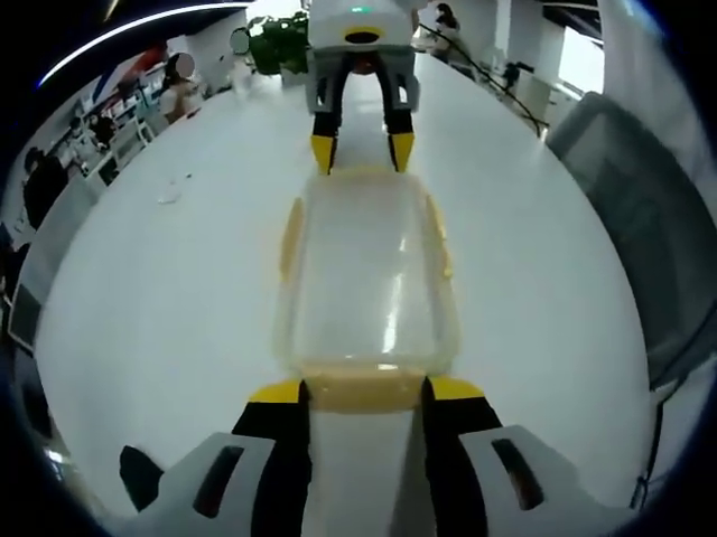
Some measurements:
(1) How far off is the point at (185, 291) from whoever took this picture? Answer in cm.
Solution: I'd estimate 16.1 centimetres.
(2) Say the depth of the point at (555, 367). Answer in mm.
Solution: 115 millimetres, roughly.
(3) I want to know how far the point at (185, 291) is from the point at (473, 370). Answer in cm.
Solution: That's roughly 22.6 centimetres.
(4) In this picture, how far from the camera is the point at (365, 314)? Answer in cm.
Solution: Looks like 14.7 centimetres.
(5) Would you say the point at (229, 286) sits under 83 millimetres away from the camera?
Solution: no
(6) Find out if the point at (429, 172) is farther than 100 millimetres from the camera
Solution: yes
